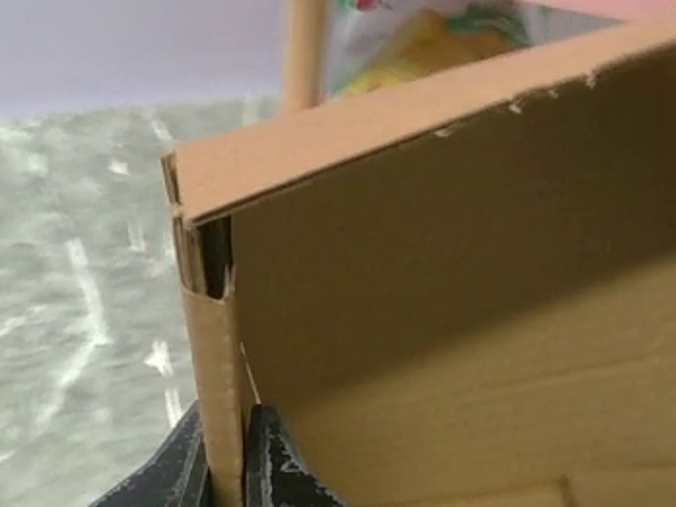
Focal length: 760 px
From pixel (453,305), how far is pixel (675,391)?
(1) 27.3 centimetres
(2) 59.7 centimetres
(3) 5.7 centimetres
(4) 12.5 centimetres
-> 3
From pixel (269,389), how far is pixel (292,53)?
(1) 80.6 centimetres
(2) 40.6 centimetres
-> 2
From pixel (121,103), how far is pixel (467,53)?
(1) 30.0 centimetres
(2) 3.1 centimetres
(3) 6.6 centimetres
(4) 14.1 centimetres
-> 1
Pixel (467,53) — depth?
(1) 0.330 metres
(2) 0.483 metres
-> 2
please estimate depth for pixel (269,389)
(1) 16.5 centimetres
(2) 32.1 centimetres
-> 1
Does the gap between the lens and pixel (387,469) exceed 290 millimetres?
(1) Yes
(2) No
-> 2
